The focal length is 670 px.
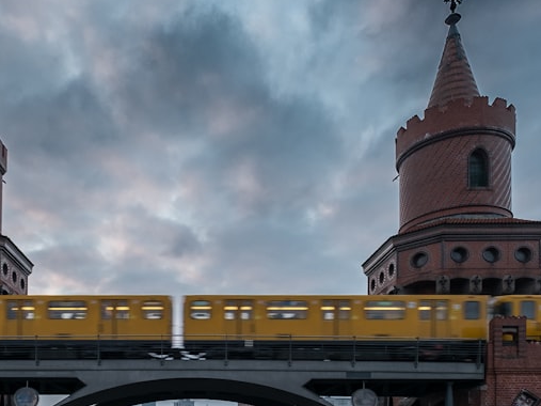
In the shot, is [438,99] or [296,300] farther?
[438,99]

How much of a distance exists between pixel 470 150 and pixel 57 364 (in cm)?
2643

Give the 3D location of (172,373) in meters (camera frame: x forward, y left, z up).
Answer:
(26.58, 3.98, -6.90)

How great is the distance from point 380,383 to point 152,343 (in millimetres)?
10133

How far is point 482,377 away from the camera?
2805 cm

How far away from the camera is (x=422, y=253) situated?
3858 centimetres

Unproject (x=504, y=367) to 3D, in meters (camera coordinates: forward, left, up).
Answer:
(28.05, -9.32, -6.62)

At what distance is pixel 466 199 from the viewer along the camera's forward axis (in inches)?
1559

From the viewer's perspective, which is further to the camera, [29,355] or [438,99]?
[438,99]

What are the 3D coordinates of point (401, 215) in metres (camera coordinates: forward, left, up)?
(43.35, -8.17, -0.80)

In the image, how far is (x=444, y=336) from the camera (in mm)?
28946

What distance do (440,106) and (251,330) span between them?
20.6 metres

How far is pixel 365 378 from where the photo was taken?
2737 cm

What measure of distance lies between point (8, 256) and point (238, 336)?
18837 mm

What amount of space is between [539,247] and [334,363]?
16.3 metres

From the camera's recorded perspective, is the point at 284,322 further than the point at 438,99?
No

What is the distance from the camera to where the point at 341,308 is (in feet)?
94.7

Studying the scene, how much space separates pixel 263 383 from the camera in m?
26.7

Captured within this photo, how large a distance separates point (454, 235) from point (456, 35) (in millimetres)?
14122

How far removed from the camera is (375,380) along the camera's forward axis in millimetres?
28579

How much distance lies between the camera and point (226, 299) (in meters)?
28.6
